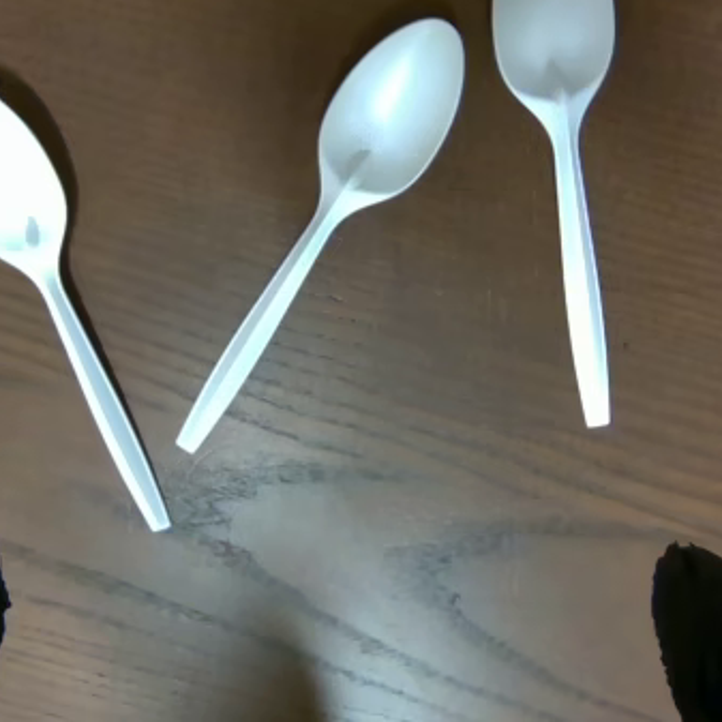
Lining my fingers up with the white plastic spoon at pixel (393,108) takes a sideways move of 2.4 cm to the right.
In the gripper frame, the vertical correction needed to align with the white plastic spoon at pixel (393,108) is 4.0 cm up.
